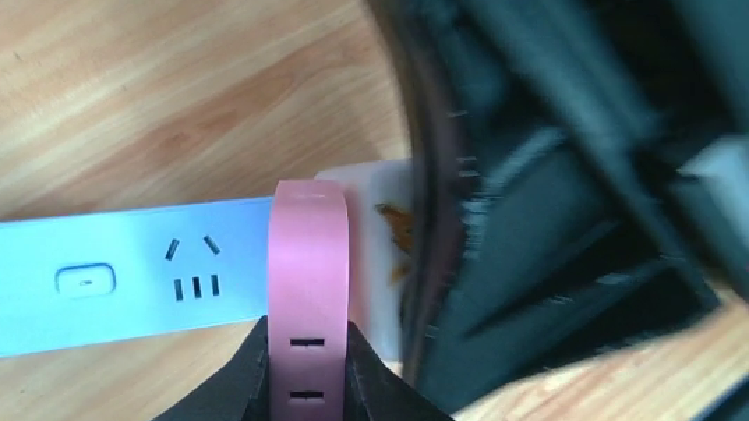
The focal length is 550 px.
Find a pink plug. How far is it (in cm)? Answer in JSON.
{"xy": [310, 247], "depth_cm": 11.1}
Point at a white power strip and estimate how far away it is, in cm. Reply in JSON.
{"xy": [109, 289], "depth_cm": 18.1}
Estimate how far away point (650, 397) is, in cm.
29.2
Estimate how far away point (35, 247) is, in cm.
17.5
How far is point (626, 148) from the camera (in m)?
0.089
